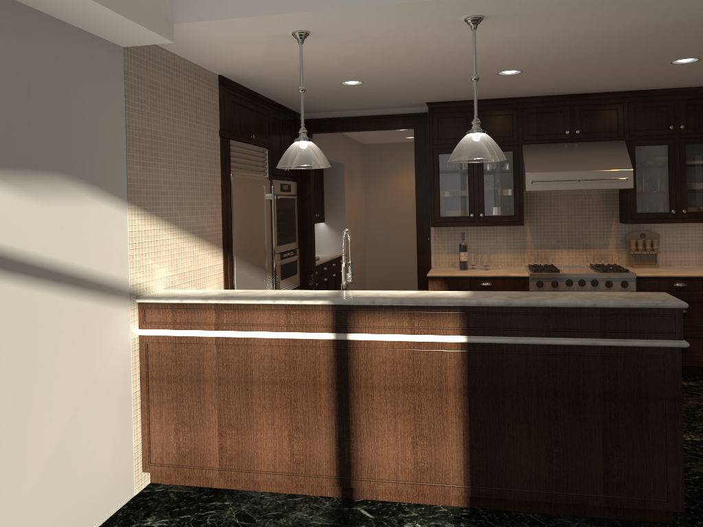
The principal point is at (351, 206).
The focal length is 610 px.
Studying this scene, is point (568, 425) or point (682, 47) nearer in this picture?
point (568, 425)

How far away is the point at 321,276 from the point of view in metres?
7.33

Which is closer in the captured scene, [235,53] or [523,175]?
[235,53]

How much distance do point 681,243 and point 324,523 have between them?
4.57 meters

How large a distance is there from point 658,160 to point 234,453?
457 centimetres

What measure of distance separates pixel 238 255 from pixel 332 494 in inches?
83.8

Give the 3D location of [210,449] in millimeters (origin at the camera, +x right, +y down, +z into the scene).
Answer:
(-782, 1348, 3361)

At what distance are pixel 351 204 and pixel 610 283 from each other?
4.40 metres

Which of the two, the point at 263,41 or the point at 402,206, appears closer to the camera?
the point at 263,41

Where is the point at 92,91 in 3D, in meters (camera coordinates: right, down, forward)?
(-1.31, -0.58, 3.08)

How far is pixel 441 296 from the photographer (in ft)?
10.4

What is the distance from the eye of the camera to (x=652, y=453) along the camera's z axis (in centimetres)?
289

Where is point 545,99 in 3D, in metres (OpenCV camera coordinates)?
(1.87, -1.03, 5.85)

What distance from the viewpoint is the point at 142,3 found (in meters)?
2.99

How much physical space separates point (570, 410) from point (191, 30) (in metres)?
2.84

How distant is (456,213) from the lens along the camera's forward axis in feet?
19.8

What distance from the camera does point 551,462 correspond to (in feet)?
9.81

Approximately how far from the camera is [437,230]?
637 centimetres

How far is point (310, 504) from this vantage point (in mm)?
3223

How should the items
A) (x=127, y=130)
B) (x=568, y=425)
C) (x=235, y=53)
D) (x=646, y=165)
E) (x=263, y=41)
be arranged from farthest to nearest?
(x=646, y=165)
(x=235, y=53)
(x=263, y=41)
(x=127, y=130)
(x=568, y=425)

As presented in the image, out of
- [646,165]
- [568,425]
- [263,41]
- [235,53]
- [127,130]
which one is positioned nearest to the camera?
[568,425]

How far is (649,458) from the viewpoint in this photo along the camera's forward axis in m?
2.90

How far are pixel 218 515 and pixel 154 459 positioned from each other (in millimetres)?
552
